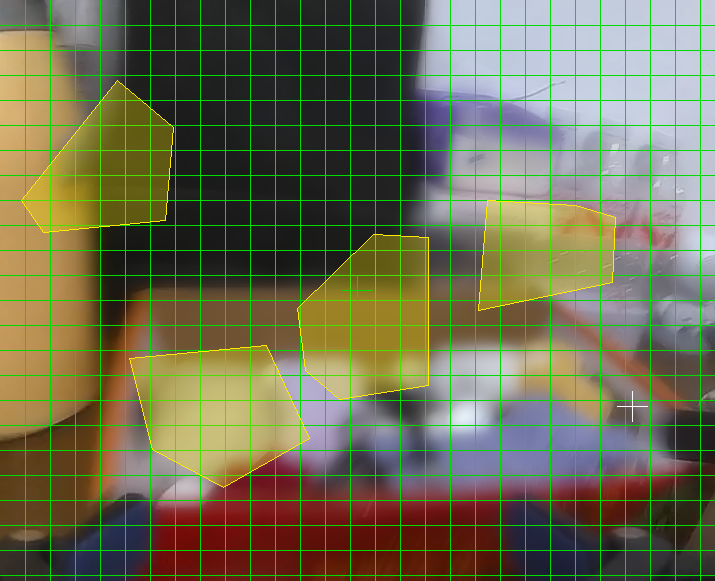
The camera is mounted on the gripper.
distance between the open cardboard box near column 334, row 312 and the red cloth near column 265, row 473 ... 164 mm
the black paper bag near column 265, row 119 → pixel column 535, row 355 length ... 263 mm
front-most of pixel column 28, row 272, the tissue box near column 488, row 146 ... Pixel column 28, row 272
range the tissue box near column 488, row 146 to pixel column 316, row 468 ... 272 mm
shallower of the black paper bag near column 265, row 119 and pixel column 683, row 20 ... The black paper bag near column 265, row 119
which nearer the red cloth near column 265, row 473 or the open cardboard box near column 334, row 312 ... The red cloth
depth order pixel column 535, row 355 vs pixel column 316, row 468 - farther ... Pixel column 535, row 355
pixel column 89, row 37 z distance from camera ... 428 mm
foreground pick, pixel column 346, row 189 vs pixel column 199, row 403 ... Pixel column 199, row 403
